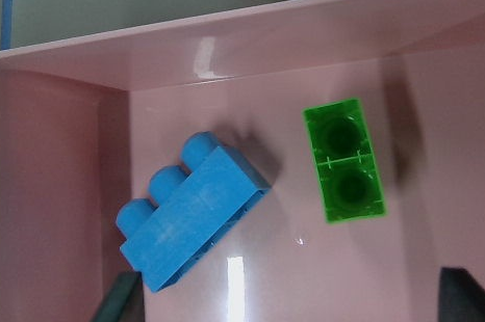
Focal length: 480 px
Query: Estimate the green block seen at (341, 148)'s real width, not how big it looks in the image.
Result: 3.3 cm
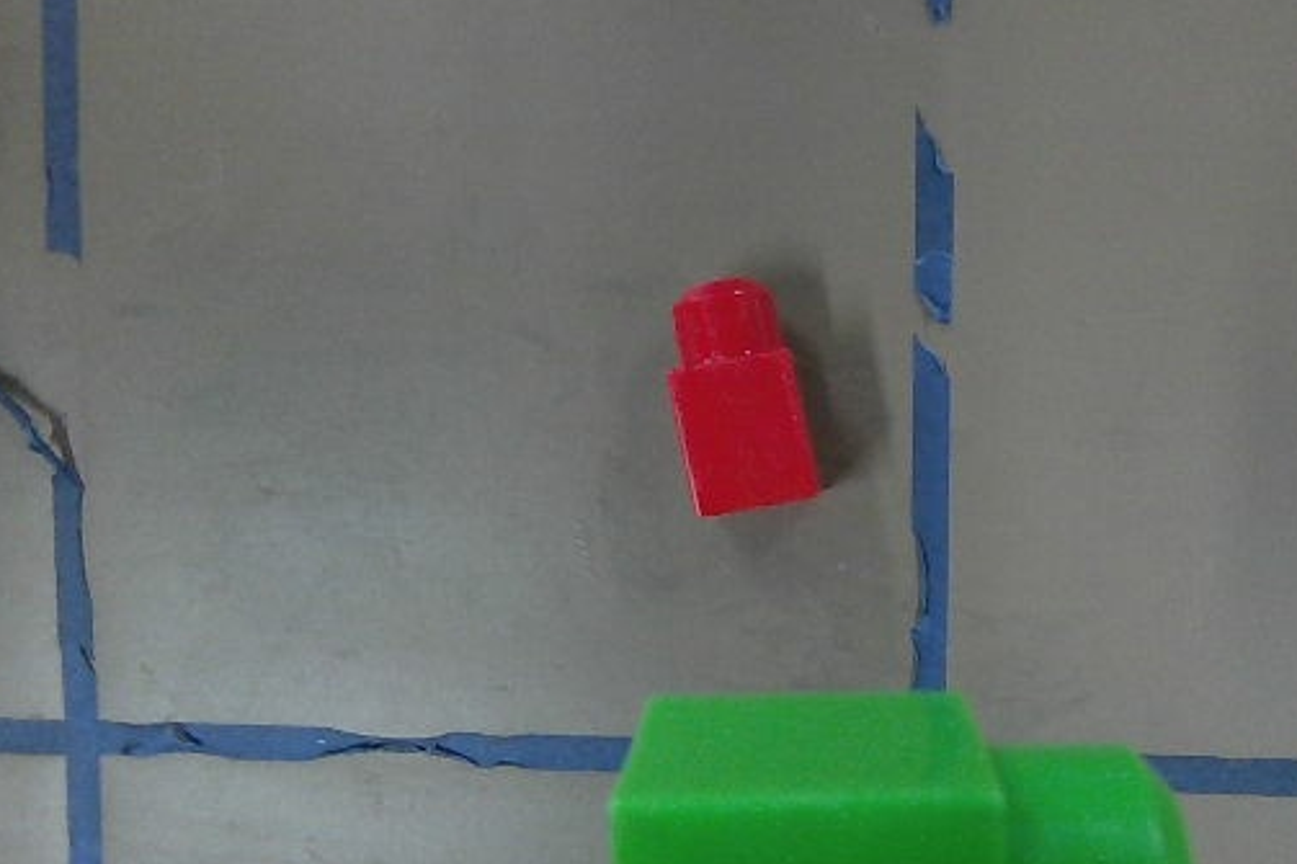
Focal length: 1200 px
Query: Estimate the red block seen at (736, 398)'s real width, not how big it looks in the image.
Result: 3.0 cm
